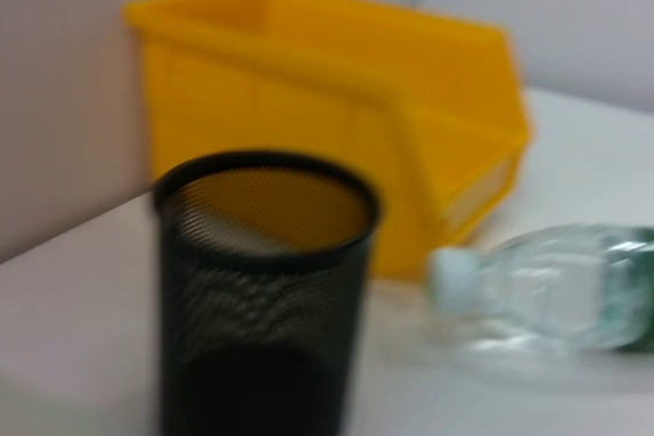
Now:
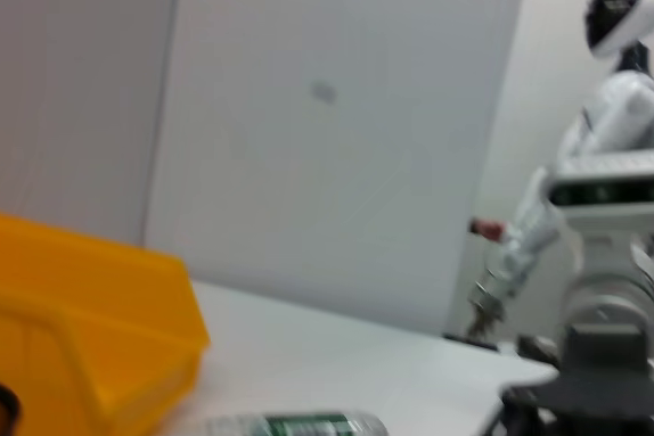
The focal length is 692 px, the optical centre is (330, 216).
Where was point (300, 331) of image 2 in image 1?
[608, 132]
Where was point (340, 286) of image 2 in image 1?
out of view
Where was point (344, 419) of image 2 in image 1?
out of view
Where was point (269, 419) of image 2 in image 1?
[637, 233]
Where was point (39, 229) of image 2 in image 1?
[333, 0]
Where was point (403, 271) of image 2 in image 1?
out of view
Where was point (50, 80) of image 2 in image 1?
out of view
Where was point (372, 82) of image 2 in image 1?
out of view
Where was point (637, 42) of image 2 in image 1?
out of view
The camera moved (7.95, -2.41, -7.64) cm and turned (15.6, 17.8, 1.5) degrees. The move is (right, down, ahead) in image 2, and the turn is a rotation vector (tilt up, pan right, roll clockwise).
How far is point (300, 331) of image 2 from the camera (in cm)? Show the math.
Match in image 1: (608, 132)
Lens distortion: small
Without the rotation = (608, 132) rotated by (-15.6, -17.8, -1.5) degrees = (379, 318)
Parallax in x = 379 - 300 = 79 px
Pixels from centre = 379 - 330 = 49 px
Depth = (focal length × move right - pixels from centre × move ahead) / parallax = (692 × 7.95 - 49 × (-7.64)) / 79 = (5501.4 - (-374.36)) / 79 = 5875.76 / 79 = 74.4 cm
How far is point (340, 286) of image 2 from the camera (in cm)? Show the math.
Match in image 1: out of view, so can't triangulate
Depth ≈ 86.1 cm
